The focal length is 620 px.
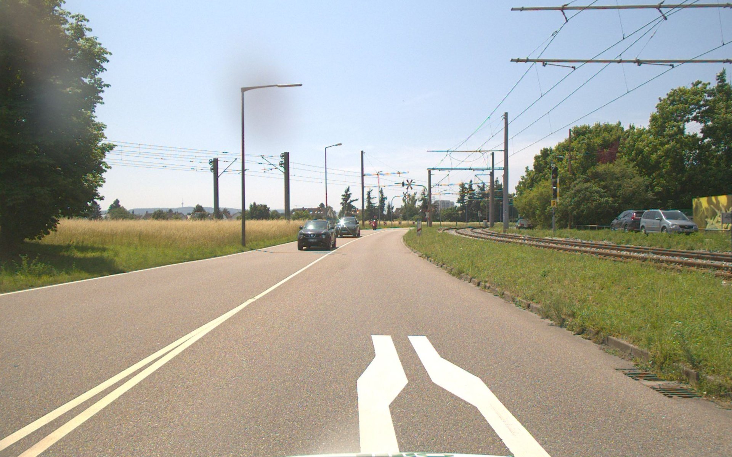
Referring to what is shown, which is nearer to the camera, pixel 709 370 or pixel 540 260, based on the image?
pixel 709 370

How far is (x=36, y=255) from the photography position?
2130cm

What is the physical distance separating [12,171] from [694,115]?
6003 centimetres

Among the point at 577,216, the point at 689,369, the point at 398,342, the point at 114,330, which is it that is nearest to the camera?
the point at 689,369

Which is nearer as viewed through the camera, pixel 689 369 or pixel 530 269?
pixel 689 369

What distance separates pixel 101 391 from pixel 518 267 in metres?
11.4

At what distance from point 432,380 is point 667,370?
255 cm

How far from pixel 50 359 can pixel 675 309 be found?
7.81 meters

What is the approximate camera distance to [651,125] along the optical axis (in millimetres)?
62859

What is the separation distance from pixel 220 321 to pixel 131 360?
271cm

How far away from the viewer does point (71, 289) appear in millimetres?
14399

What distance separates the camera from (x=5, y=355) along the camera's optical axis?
287 inches

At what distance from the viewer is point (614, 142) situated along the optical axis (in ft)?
229

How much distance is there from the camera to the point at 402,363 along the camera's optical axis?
700cm

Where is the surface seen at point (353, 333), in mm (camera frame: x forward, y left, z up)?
(8733, 258, -1478)

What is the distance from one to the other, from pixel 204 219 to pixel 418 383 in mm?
44857

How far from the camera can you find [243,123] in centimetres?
3455

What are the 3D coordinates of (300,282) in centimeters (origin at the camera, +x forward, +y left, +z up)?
(1625, 189, -145)

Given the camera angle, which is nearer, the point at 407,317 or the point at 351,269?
the point at 407,317

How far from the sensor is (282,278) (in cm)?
1736

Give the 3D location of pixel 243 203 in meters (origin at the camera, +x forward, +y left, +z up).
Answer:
(34.47, 7.21, 1.16)

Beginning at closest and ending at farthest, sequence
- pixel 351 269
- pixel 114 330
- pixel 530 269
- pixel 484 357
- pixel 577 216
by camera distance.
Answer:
pixel 484 357 → pixel 114 330 → pixel 530 269 → pixel 351 269 → pixel 577 216

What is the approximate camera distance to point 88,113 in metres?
21.8
